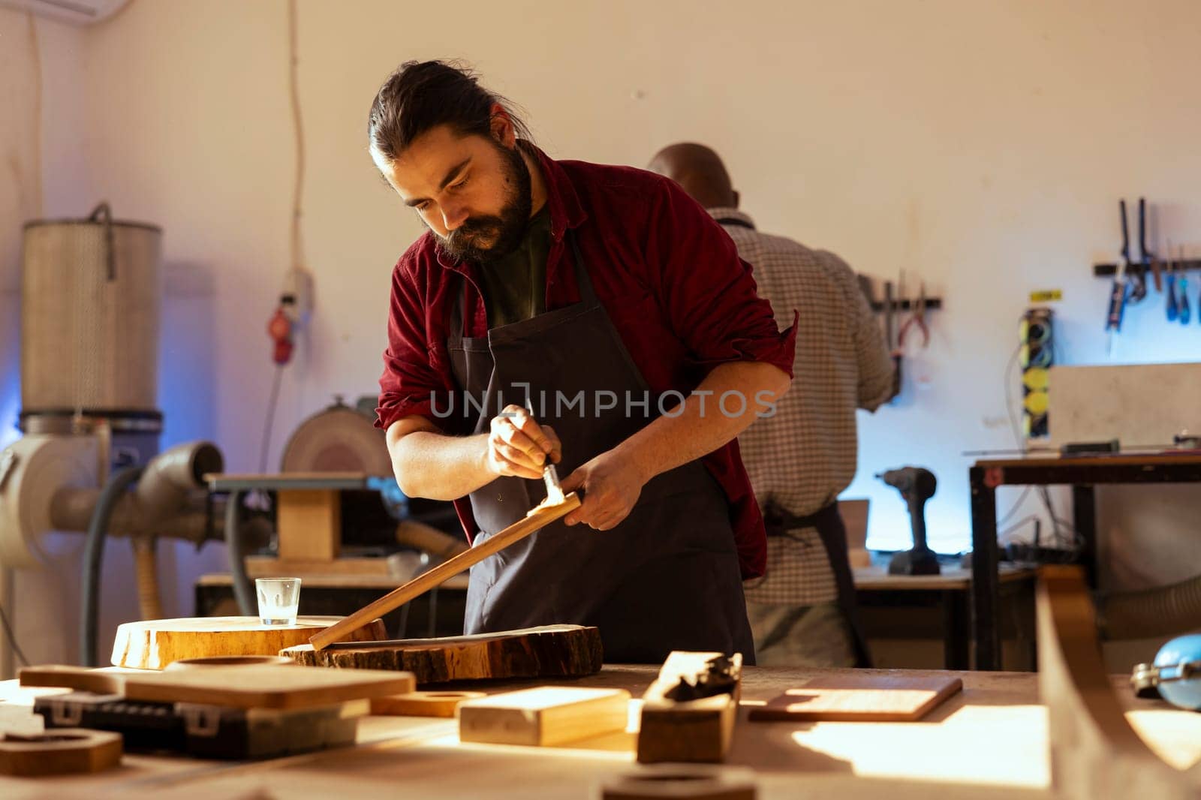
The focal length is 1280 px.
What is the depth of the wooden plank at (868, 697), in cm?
122.4
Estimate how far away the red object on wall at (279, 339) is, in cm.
514.8
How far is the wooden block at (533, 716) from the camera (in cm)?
110.9
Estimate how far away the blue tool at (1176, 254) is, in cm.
414.1
